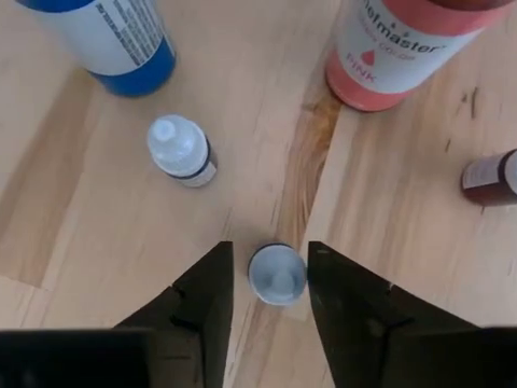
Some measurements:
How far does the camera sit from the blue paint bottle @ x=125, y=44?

107 millimeters

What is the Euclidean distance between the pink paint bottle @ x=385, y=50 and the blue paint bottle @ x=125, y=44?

77 millimeters

